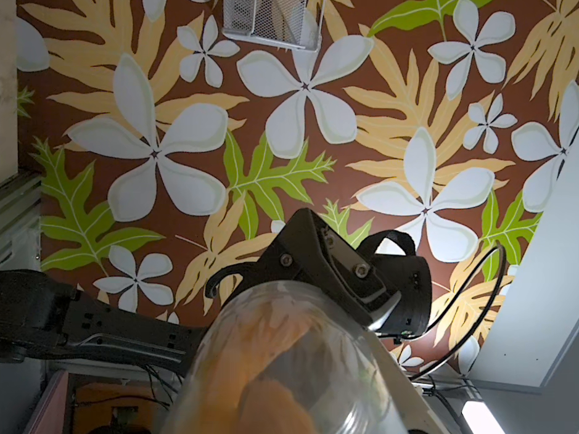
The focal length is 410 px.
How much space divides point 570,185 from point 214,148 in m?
0.701

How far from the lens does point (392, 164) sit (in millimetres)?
757

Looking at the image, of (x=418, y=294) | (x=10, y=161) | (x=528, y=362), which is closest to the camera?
(x=418, y=294)

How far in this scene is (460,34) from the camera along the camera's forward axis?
0.696 metres

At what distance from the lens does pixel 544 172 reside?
79.5 centimetres

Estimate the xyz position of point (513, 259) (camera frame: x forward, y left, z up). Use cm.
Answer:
(85.9, -47.1, -8.4)

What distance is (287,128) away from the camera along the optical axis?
720 millimetres

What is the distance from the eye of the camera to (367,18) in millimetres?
674

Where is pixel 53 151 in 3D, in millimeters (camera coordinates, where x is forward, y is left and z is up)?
(703, 395, 101)

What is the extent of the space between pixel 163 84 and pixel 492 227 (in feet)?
2.176

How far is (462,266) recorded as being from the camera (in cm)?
84.5

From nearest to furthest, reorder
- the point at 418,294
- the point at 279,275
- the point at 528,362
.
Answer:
the point at 279,275, the point at 418,294, the point at 528,362

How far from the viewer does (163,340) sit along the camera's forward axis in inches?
20.36

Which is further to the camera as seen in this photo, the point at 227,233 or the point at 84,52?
the point at 227,233

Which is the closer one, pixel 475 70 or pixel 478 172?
pixel 475 70

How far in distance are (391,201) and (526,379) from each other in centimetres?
65.6

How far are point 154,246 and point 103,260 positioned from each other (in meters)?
0.097

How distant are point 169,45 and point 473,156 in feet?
1.833

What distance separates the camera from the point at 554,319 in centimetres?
97.0

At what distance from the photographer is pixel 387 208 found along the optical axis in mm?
784

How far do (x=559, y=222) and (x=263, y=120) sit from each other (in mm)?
643

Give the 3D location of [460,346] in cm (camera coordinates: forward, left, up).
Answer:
(91.4, -38.4, -27.3)

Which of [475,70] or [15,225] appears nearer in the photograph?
[15,225]
